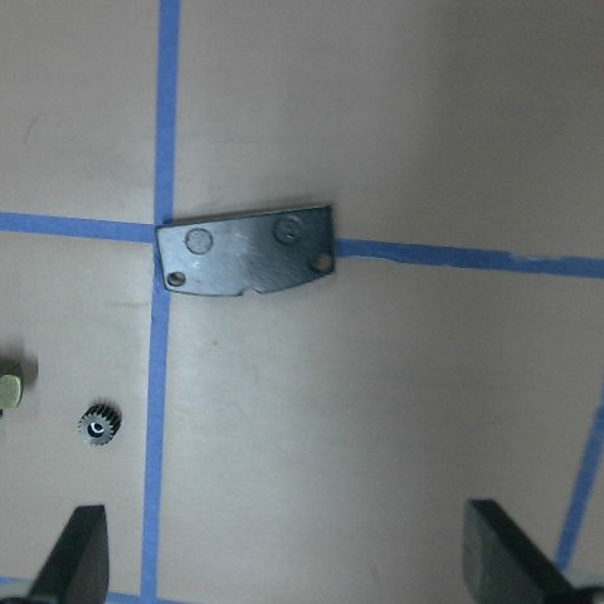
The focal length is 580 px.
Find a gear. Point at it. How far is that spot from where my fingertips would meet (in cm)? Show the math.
Where the fingertips would meet: pixel (281, 513), depth: about 16.0 cm
Gear: pixel (100, 424), depth: about 33.2 cm
Ahead = object depth - fingertip depth = 33.2 - 16.0 = 17.2 cm
Right of the fingertips: about -9.0 cm
Down from the fingertips: about 1.1 cm
Distance = sqrt(ahead^2 + right^2 + down^2) = sqrt(17.2^2 + (-9.0)^2 + 1.1^2) = 19.4 cm
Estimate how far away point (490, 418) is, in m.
0.317
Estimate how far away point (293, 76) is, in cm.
27.8
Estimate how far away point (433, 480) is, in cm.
33.1
